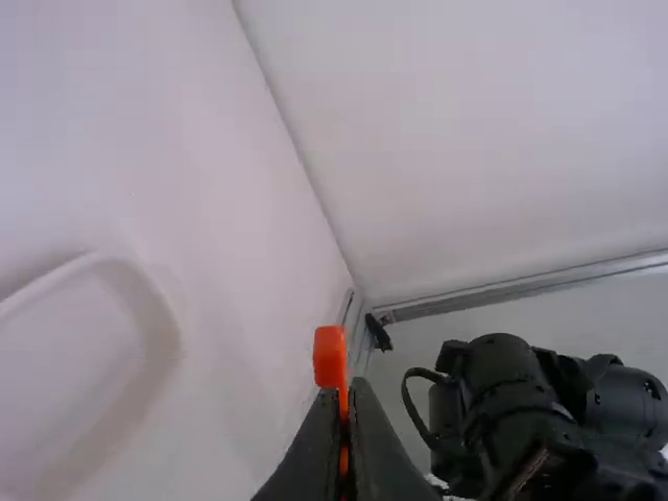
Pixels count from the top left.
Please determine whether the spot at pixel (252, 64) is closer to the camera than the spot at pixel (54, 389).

Nope.

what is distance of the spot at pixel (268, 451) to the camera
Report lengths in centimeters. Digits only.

55.0

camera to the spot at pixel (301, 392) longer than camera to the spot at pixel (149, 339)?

Yep.

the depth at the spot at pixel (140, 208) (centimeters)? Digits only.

44.6

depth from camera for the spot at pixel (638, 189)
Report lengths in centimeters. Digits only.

79.4

